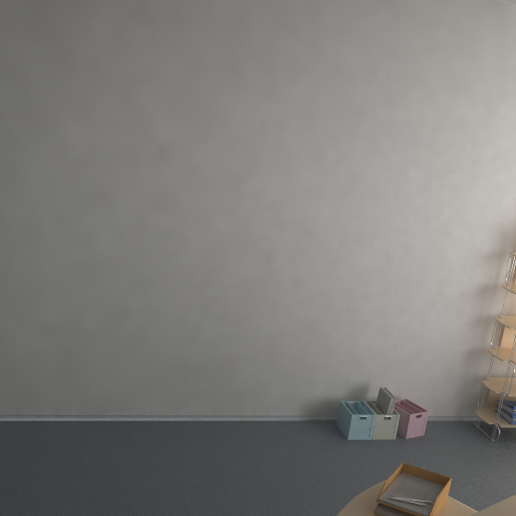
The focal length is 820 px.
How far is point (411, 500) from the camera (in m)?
3.35
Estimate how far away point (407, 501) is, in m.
3.33
